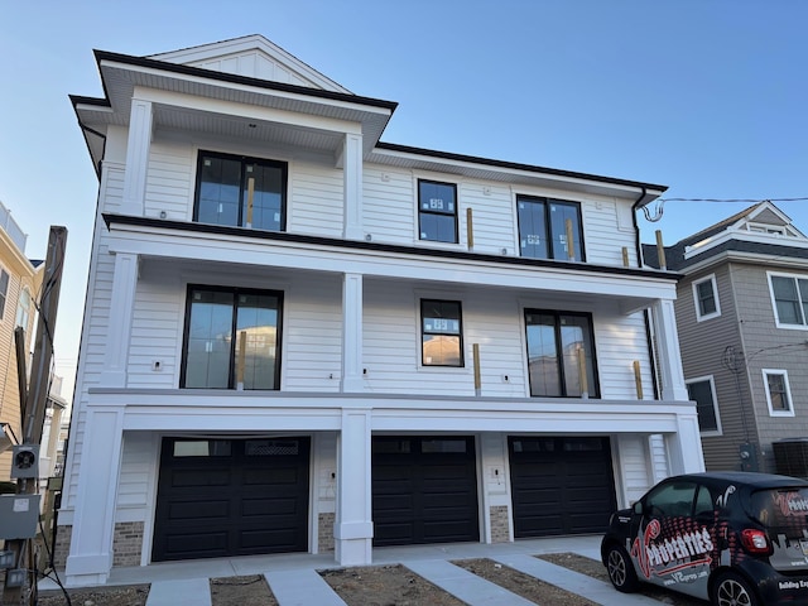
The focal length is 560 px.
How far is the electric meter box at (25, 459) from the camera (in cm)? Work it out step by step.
Edges: (26, 444), (25, 479)
True span ≈ 35.3 cm
Span in the image = √((26 − 25)² + (479 − 444)²) = 35 px
Depth = focal length × true span / span in the image = 560 × 35.3 / 35 = 564.8 cm
